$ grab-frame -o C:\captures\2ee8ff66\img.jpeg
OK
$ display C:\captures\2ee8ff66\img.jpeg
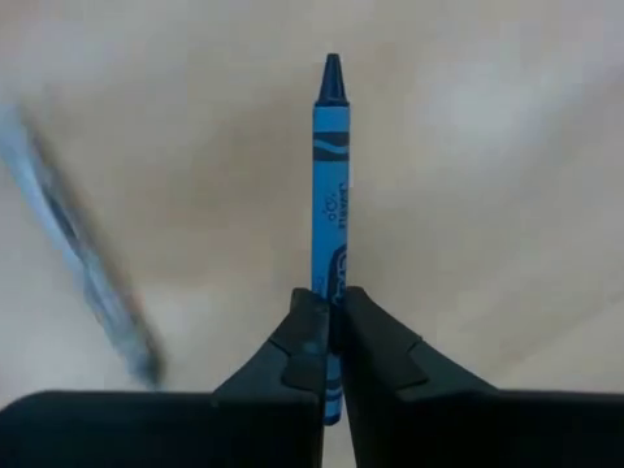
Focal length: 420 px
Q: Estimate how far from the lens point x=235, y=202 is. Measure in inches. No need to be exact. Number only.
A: 5
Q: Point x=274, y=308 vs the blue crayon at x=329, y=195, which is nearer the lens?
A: blue crayon at x=329, y=195
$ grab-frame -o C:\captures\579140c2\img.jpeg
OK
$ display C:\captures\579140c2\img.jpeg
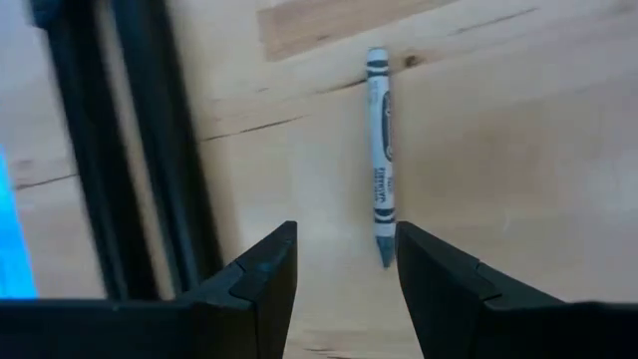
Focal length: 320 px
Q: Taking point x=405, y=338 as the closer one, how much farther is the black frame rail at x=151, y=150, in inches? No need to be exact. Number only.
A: 1
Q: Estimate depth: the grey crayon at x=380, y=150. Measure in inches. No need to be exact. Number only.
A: 5
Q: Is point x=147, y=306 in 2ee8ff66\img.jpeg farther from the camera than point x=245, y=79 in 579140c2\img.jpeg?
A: No
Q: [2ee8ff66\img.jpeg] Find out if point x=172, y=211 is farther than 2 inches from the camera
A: Yes
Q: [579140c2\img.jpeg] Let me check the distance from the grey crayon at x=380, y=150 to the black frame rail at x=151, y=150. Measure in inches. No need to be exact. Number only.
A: 5
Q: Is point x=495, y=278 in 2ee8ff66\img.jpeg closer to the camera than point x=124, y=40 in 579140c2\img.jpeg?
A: Yes
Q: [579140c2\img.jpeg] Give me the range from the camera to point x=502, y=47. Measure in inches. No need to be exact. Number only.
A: 5
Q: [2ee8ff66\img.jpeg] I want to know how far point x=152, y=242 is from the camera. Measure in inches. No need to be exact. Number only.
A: 5
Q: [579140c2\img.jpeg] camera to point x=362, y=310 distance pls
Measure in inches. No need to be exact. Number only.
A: 6
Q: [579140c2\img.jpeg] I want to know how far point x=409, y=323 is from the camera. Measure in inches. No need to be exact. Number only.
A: 6
